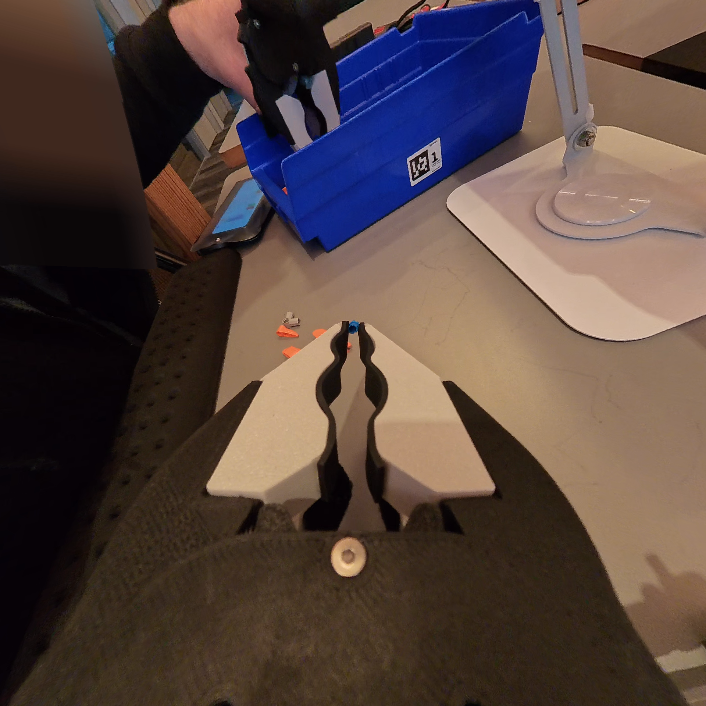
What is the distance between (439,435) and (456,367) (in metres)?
0.14

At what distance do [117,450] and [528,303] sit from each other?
1.102 feet

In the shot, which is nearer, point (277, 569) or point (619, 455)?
point (277, 569)

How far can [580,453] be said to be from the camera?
0.15 metres

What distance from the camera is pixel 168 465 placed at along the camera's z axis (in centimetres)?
6.8

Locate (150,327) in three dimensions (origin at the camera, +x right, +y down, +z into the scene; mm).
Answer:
(-225, -28, 329)

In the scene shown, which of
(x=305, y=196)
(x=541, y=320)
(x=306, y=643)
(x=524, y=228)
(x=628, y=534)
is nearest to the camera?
(x=306, y=643)

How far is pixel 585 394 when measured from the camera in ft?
0.55

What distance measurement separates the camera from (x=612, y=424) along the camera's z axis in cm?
15.5

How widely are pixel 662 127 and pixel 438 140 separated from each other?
0.638 ft

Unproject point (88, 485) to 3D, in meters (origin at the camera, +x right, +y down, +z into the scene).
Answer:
(-0.203, 0.102, 0.227)

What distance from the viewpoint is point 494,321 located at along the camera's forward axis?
21.3cm

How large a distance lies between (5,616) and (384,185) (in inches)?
17.06

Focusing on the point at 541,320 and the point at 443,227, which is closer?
the point at 541,320

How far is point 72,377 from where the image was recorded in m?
0.24

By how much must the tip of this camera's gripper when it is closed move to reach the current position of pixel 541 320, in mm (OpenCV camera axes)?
(128, -7, 49)

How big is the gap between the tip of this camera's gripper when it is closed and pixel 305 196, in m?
0.18

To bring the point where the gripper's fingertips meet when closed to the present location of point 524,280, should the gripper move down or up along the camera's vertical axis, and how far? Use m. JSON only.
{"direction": "up", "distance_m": 0.039}

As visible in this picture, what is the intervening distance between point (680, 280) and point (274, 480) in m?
0.26

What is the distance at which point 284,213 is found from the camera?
327 millimetres

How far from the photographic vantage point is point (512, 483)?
2.58 inches

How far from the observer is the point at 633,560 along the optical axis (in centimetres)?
12.6

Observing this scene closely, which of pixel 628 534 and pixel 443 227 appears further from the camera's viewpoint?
pixel 443 227

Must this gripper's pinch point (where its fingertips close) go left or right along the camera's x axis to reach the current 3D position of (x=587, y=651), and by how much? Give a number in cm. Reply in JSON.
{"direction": "right", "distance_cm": 3.1}

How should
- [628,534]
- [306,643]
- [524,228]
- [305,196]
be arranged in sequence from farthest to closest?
1. [305,196]
2. [524,228]
3. [628,534]
4. [306,643]

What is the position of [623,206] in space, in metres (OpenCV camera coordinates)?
(0.198, -0.107, 0.217)

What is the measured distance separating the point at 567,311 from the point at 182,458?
22.8 centimetres
